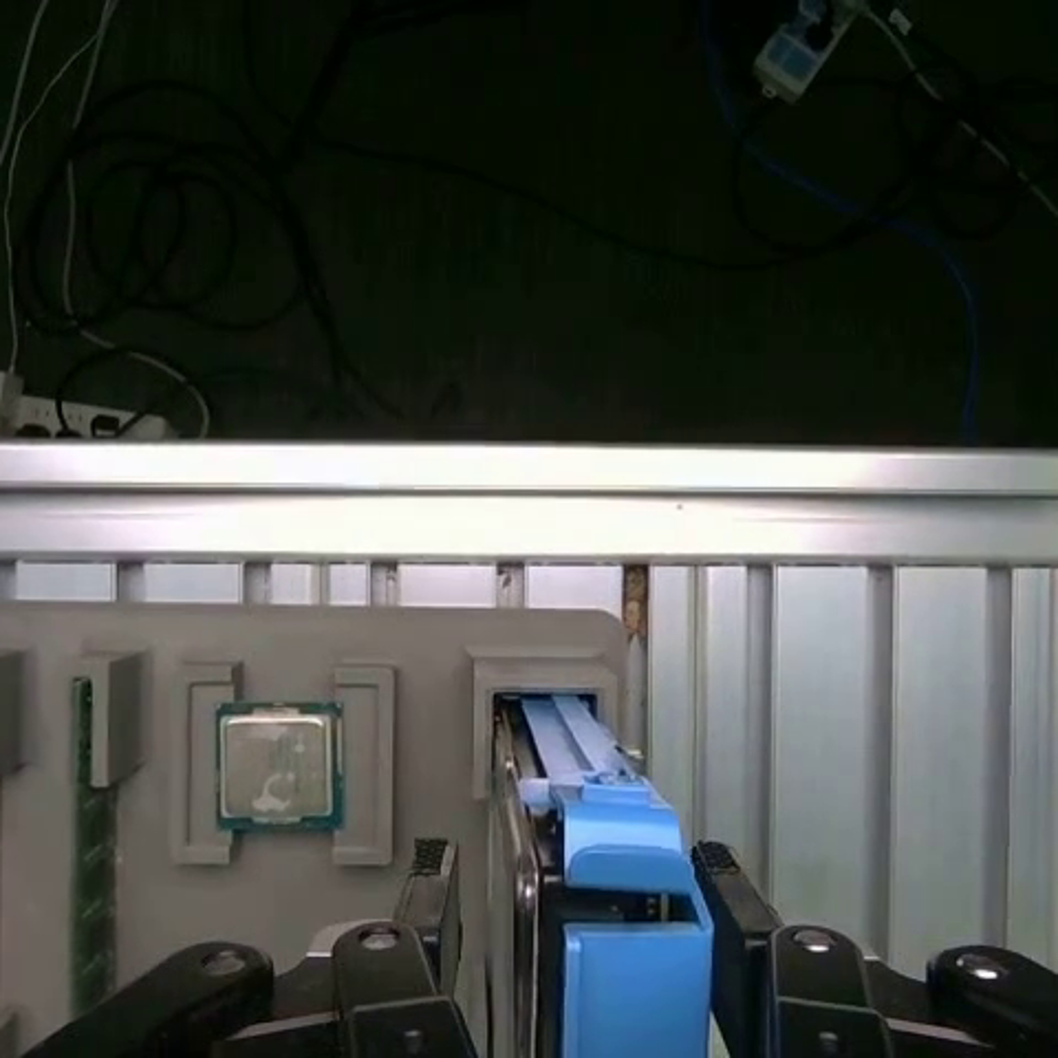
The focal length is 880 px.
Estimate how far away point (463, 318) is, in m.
1.087
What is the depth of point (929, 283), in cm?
112.0
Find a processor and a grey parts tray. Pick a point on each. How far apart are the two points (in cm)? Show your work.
Processor: at (276, 770), depth ≈ 25.2 cm
Grey parts tray: at (146, 640), depth ≈ 26.0 cm
Gap across the image ≈ 5.5 cm
Depth gap = 26.0 - 25.2 = 0.8 cm
Distance = √(gap across the image² + depth gap²) = √(5.5² + 0.8²) = 5.6 cm
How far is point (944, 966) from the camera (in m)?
0.104
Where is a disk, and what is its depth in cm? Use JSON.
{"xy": [611, 918], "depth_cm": 12.2}
